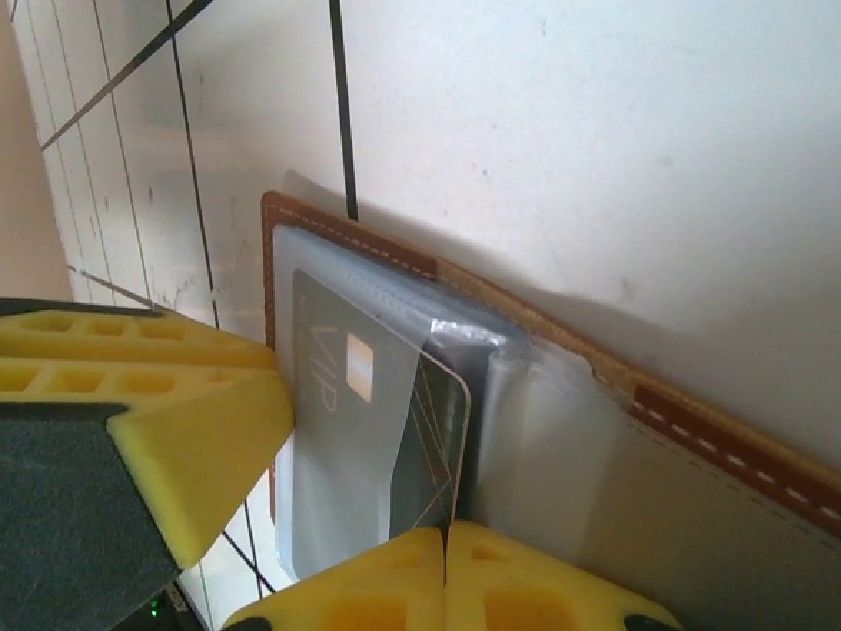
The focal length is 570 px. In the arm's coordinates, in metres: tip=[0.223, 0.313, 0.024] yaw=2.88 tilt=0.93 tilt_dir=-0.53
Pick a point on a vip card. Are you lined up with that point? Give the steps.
Vip card: pixel (404, 442)
Going straight down, the gripper lands at: (493, 534)
Offset right in the picture ≈ -0.013 m
Offset up in the picture ≈ 0.016 m
Picture right, in the arm's axes = (cos(yaw), sin(yaw)) = (cos(2.88), sin(2.88)) = (-0.966, 0.259)
Picture up, in the arm's axes = (-sin(yaw), cos(yaw)) = (-0.259, -0.966)
Move = offset right · picture right + offset up · picture up = -0.013 · (-0.966, 0.259) + 0.016 · (-0.259, -0.966) = (0.008, -0.019) m
New position = tip + move = (0.223, 0.313) + (0.008, -0.019) = (0.231, 0.294) m
Length of the move = √(0.008² + (-0.019)²) = 0.021 m
Lined up (within 0.02 m)? 0.021 ≥ 0.02, so no
